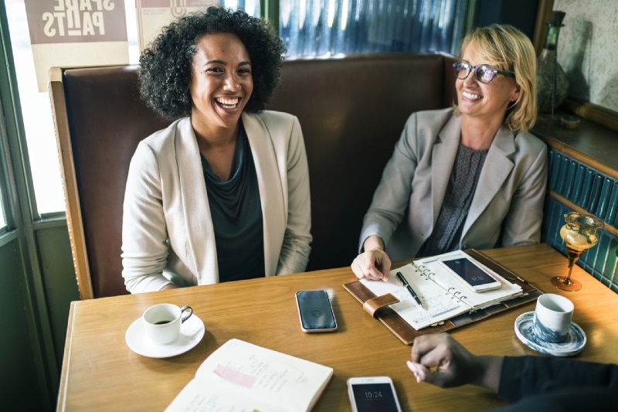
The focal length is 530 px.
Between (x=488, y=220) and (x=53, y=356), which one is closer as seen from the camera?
(x=488, y=220)

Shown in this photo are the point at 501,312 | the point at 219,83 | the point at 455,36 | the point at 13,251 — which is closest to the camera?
the point at 501,312

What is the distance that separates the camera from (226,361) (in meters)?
1.13

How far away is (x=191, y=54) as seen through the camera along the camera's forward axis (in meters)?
1.64

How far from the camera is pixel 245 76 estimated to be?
1.68 meters

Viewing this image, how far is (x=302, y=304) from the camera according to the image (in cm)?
133

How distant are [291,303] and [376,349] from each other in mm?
262

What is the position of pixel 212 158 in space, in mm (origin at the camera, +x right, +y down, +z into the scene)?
(-315, -155, 1725)

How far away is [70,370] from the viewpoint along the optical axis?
1123mm

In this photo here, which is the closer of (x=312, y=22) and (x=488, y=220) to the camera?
(x=488, y=220)

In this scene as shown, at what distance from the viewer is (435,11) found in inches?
92.7

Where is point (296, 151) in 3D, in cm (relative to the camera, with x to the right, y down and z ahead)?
(-4, -19, 182)

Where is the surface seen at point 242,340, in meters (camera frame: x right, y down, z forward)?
(-0.15, 0.31, 1.21)

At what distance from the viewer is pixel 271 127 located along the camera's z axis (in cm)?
179

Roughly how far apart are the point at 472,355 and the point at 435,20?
1719 mm

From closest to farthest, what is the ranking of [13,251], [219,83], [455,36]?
1. [219,83]
2. [13,251]
3. [455,36]

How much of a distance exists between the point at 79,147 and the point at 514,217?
149 cm

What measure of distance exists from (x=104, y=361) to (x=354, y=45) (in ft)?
5.47

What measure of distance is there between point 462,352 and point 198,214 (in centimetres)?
88

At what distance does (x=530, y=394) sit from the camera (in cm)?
105

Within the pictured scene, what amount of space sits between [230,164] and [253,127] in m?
0.14

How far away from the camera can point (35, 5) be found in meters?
1.80

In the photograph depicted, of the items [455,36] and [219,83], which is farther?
[455,36]
